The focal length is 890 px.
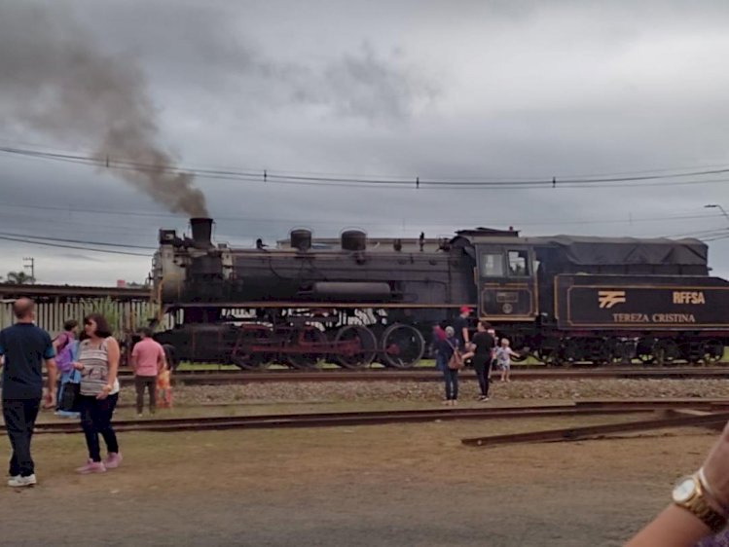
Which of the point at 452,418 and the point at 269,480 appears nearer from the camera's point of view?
the point at 269,480

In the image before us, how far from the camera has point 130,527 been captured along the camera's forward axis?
6.39 meters

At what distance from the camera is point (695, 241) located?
78.5 ft

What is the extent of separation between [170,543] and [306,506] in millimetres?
1393

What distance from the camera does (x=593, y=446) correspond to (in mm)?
9814

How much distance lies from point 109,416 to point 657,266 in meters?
18.1

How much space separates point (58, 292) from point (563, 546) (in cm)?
2665

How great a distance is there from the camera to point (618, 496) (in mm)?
7314

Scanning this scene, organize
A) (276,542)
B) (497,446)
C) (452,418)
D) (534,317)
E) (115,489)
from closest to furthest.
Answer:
1. (276,542)
2. (115,489)
3. (497,446)
4. (452,418)
5. (534,317)

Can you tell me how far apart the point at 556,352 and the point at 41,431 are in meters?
14.4

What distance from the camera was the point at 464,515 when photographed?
263 inches

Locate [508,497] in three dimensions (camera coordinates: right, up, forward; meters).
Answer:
(1.19, -1.85, 7.29)

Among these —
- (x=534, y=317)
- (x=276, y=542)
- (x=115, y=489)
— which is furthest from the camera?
(x=534, y=317)

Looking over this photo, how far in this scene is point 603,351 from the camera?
73.6ft

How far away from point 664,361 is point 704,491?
22.9m

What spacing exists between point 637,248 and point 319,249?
8.37 metres

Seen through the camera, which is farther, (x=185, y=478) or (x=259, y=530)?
(x=185, y=478)

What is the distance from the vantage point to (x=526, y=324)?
22.0m

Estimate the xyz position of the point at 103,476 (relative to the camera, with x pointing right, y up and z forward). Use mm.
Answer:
(-2470, -1922, 8389)

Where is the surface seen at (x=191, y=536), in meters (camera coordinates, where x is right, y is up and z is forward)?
(-1.19, -1.81, 6.10)

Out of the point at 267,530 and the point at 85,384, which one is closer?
the point at 267,530

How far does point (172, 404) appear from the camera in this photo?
558 inches

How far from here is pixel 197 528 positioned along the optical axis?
6.36 metres
